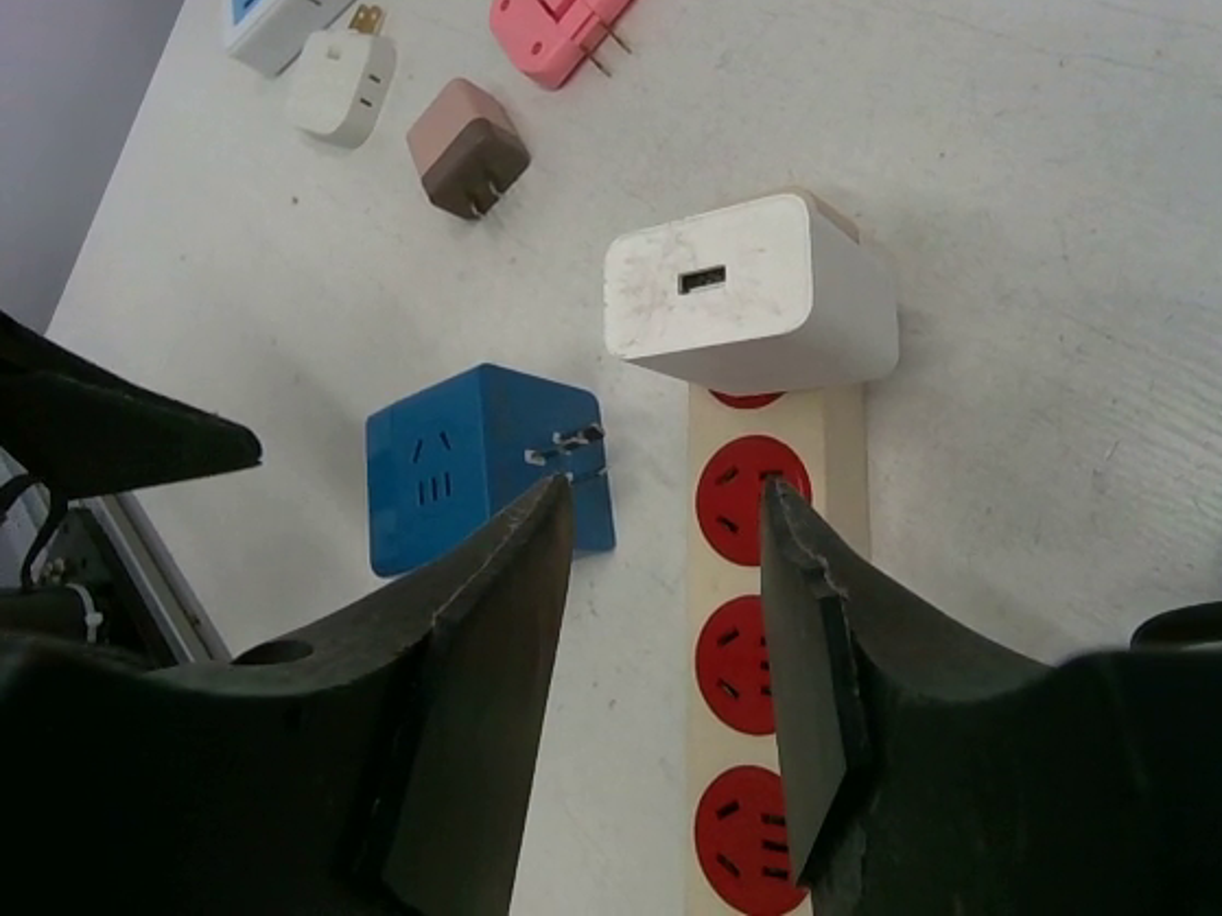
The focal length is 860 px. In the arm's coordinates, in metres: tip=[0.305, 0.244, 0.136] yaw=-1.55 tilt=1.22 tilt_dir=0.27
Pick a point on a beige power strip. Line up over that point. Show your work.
Beige power strip: at (735, 871)
Spot straight below the gripper: (908, 552)
Offset right in the picture ≈ -0.042 m
Offset up in the picture ≈ -0.084 m
Picture right, in the arm's axes = (cos(yaw), sin(yaw)) = (cos(-1.55), sin(-1.55)) = (0.021, -1.000)
Picture up, in the arm's axes = (-sin(yaw), cos(yaw)) = (1.000, 0.021)
Move = offset right × picture right + offset up × picture up = -0.042 × (0.021, -1.000) + (-0.084) × (1.000, 0.021) = (-0.085, 0.040) m
Goal = tip + move = (0.305, 0.244) + (-0.085, 0.040) = (0.220, 0.284) m
Distance to move = √((-0.085)² + 0.040²) = 0.094 m
Lined up already (within 0.02 m)? 0.094 ≥ 0.02, so no
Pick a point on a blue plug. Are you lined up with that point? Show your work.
Blue plug: at (460, 447)
Spot straight below the gripper: (908, 552)
Offset right in the picture ≈ -0.122 m
Offset up in the picture ≈ 0.033 m
Picture right, in the arm's axes = (cos(yaw), sin(yaw)) = (cos(-1.55), sin(-1.55)) = (0.021, -1.000)
Picture up, in the arm's axes = (-sin(yaw), cos(yaw)) = (1.000, 0.021)
Move = offset right × picture right + offset up × picture up = -0.122 × (0.021, -1.000) + 0.033 × (1.000, 0.021) = (0.030, 0.123) m
Goal = tip + move = (0.305, 0.244) + (0.030, 0.123) = (0.335, 0.367) m
Distance to move = √(0.030² + 0.123²) = 0.127 m
Lined up (within 0.02 m)? 0.127 ≥ 0.02, so no
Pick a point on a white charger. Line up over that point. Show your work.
White charger: at (750, 298)
Spot straight below the gripper: (908, 552)
Offset right in the picture ≈ 0.001 m
Offset up in the picture ≈ 0.047 m
Picture right, in the arm's axes = (cos(yaw), sin(yaw)) = (cos(-1.55), sin(-1.55)) = (0.021, -1.000)
Picture up, in the arm's axes = (-sin(yaw), cos(yaw)) = (1.000, 0.021)
Move = offset right × picture right + offset up × picture up = 0.001 × (0.021, -1.000) + 0.047 × (1.000, 0.021) = (0.047, 0.000) m
Goal = tip + move = (0.305, 0.244) + (0.047, 0.000) = (0.352, 0.244) m
Distance to move = √(0.047² + 0.000²) = 0.047 m
Lined up already (within 0.02 m)? 0.047 ≥ 0.02, so no
